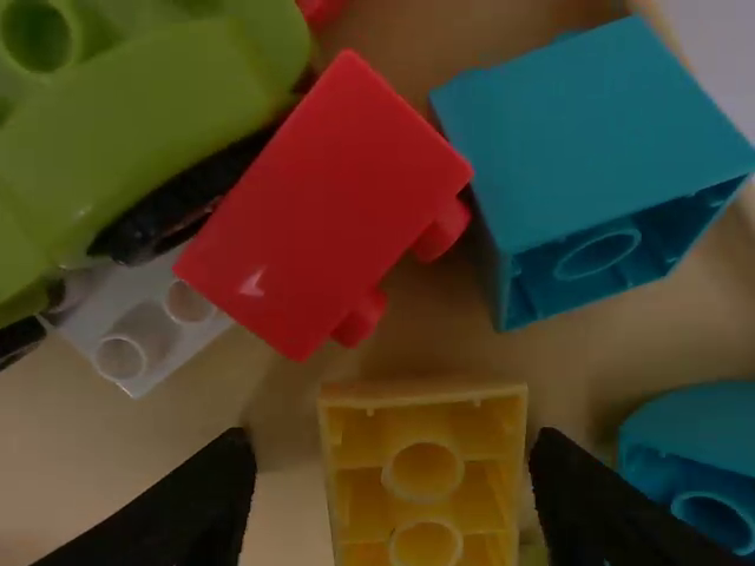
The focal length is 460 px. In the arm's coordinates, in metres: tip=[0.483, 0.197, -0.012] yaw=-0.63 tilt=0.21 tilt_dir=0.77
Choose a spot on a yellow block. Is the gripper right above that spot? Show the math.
Yellow block: at (425, 471)
Where the gripper would land: (390, 454)
Error right in the picture ≈ 0.006 m
Error up in the picture ≈ 0.007 m (measured in the arm's xy plane; from this camera angle, the point appears below the landing spot)
Picture right, in the arm's axes = (cos(yaw), sin(yaw)) = (cos(-0.63), sin(-0.63)) = (0.808, -0.589)
Picture up, in the arm's axes = (-sin(yaw), cos(yaw)) = (0.589, 0.808)
Move = error right * picture right + error up * picture up = 0.006 * (0.808, -0.589) + 0.007 * (0.589, 0.808) = (0.009, 0.002) m
Target = tip + move = (0.483, 0.197) + (0.009, 0.002) = (0.492, 0.199) m
Distance to move = sqrt(0.009^2 + 0.002^2) = 0.009 m
Lined up (within 0.02 m)? 0.009 < 0.02, so yes
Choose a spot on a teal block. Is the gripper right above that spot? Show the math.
Teal block: at (584, 142)
Where the gripper would land: (390, 454)
Error right in the picture ≈ 0.024 m
Error up in the picture ≈ 0.060 m
Picture right, in the arm's axes = (cos(yaw), sin(yaw)) = (cos(-0.63), sin(-0.63)) = (0.808, -0.589)
Picture up, in the arm's axes = (-sin(yaw), cos(yaw)) = (0.589, 0.808)
Move = error right * picture right + error up * picture up = 0.024 * (0.808, -0.589) + 0.060 * (0.589, 0.808) = (0.055, 0.034) m
Target = tip + move = (0.483, 0.197) + (0.055, 0.034) = (0.538, 0.231) m
Distance to move = sqrt(0.055^2 + 0.034^2) = 0.065 m
Lined up (within 0.02 m)? 0.065 >= 0.02, so no
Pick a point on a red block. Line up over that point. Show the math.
Red block: at (332, 206)
Where the gripper would land: (390, 454)
Error right in the picture ≈ -0.007 m
Error up in the picture ≈ 0.053 m
Picture right, in the arm's axes = (cos(yaw), sin(yaw)) = (cos(-0.63), sin(-0.63)) = (0.808, -0.589)
Picture up, in the arm's axes = (-sin(yaw), cos(yaw)) = (0.589, 0.808)
Move = error right * picture right + error up * picture up = -0.007 * (0.808, -0.589) + 0.053 * (0.589, 0.808) = (0.026, 0.047) m
Target = tip + move = (0.483, 0.197) + (0.026, 0.047) = (0.509, 0.244) m
Distance to move = sqrt(0.026^2 + 0.047^2) = 0.054 m
Lined up already (within 0.02 m)? 0.054 >= 0.02, so no
